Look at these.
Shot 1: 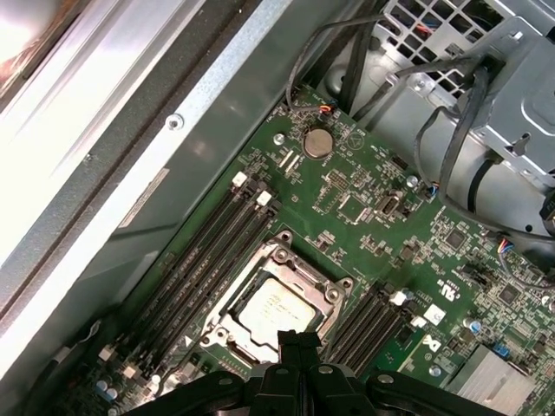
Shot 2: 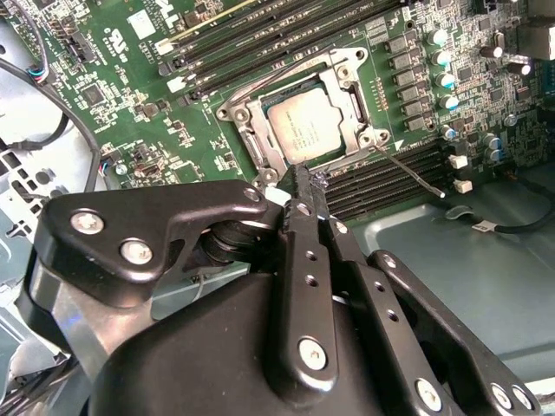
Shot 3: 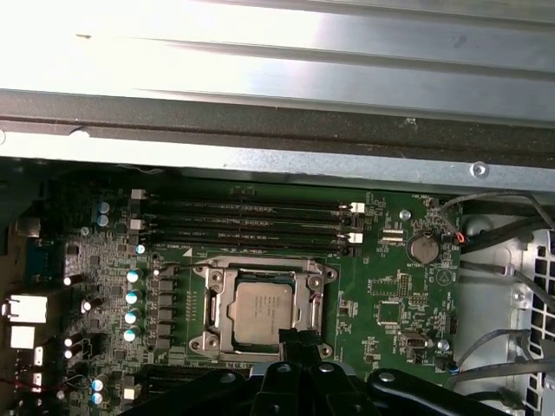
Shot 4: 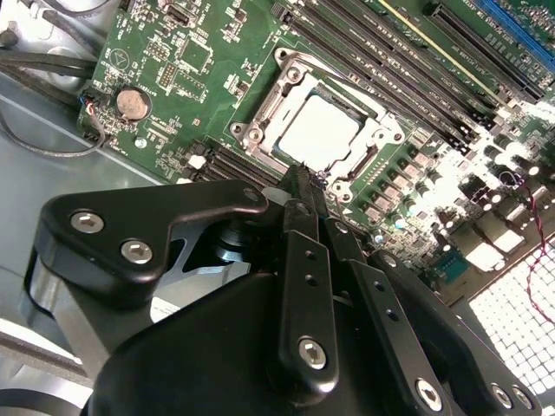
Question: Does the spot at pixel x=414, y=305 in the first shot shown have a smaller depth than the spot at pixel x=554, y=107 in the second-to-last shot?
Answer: Yes.

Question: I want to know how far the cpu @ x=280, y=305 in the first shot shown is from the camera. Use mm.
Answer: Approx. 239 millimeters.

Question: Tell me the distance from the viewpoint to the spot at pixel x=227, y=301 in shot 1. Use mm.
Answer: Approx. 243 millimeters.

